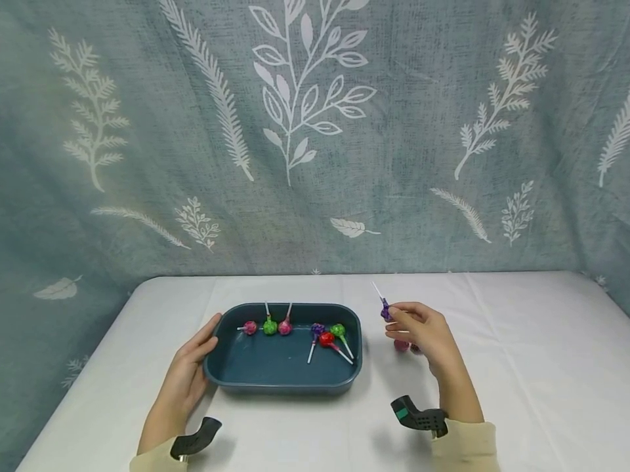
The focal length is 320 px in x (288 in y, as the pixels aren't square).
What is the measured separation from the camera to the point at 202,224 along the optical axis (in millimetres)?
653

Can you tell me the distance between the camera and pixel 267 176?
564 mm

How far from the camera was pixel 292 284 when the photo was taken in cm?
72.5

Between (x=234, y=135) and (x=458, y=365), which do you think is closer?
(x=458, y=365)

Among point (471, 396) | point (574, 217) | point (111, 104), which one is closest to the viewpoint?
point (471, 396)

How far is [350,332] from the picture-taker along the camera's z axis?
591 millimetres

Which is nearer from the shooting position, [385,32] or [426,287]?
[385,32]

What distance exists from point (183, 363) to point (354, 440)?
27.4cm

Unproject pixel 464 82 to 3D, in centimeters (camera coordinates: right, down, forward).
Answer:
(20.9, -24.1, 44.5)

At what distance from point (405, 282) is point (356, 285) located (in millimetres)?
113

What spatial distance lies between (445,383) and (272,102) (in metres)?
0.472

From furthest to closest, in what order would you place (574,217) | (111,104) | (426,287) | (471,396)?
(426,287), (574,217), (111,104), (471,396)

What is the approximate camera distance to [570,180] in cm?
50.6

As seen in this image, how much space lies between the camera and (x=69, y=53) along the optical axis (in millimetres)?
442

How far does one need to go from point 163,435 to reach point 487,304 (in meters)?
0.603

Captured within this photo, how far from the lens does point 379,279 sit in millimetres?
728

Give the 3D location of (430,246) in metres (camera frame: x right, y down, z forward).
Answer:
(0.243, 0.025, 0.671)

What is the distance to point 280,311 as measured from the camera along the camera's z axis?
0.594 m

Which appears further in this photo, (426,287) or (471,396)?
(426,287)

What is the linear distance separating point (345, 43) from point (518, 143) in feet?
1.090

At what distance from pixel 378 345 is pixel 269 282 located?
0.288 meters

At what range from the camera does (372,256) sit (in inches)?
27.32

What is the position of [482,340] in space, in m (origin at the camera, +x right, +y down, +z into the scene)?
(0.307, 0.214, 0.583)
